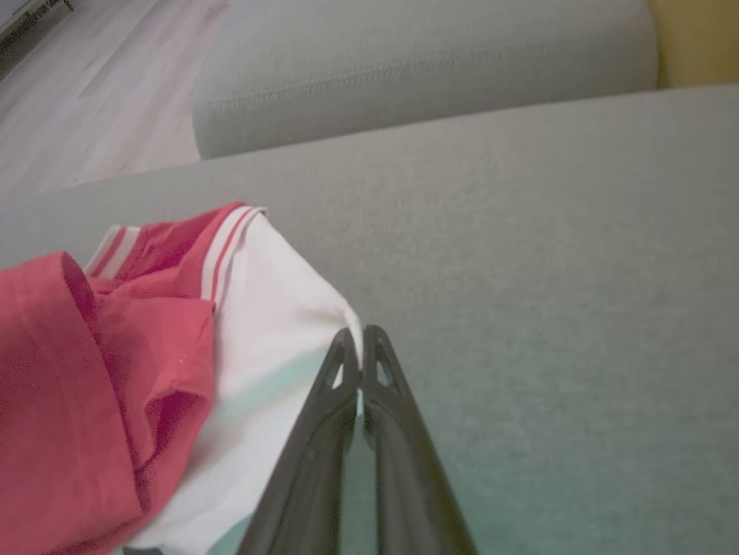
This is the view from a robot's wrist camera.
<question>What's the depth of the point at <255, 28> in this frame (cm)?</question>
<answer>50.6 cm, roughly.</answer>
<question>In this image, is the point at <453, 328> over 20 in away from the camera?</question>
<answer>No.</answer>
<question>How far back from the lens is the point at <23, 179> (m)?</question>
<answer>1.198 m.</answer>
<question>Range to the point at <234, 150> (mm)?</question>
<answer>Somewhere near 496 mm.</answer>
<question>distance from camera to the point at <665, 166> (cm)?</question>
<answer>About 22.3 cm.</answer>
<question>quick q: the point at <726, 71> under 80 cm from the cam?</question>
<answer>Yes.</answer>
